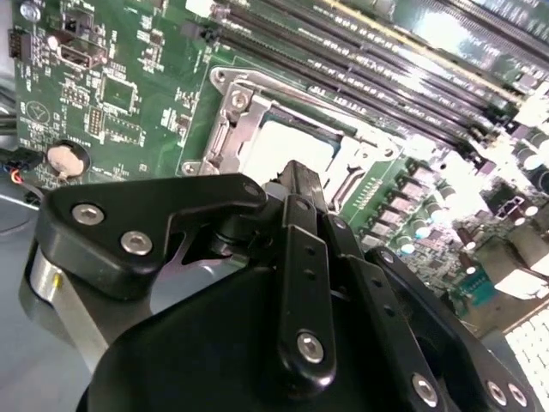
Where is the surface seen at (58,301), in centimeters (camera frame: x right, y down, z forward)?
(-4.8, 2.2, 7.6)

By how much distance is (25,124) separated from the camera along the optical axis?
187 millimetres

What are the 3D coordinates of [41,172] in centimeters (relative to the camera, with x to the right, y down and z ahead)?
(-14.1, -1.8, 20.5)

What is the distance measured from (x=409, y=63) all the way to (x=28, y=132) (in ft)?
0.671

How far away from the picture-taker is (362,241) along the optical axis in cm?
21.0

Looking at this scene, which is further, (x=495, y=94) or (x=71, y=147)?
(x=71, y=147)

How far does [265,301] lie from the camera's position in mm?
81

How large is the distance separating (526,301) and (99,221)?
23.3 cm

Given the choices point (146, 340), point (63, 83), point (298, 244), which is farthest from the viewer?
point (63, 83)

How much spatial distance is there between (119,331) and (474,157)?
0.169m

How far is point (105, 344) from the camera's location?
0.065m

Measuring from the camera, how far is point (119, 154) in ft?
0.636

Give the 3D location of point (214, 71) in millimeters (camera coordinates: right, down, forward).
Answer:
(-28, -63, 161)

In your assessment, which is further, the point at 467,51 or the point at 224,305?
the point at 467,51

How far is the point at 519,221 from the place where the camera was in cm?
18.8

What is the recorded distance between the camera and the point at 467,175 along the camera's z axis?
0.187m

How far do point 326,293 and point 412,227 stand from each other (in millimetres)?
147

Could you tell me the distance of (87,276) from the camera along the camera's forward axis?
71 mm

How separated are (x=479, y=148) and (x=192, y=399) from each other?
0.168m

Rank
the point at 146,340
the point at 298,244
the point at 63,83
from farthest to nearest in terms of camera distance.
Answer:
the point at 63,83, the point at 298,244, the point at 146,340

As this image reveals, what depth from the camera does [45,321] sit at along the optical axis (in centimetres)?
8.3

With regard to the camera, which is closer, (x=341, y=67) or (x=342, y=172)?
(x=341, y=67)
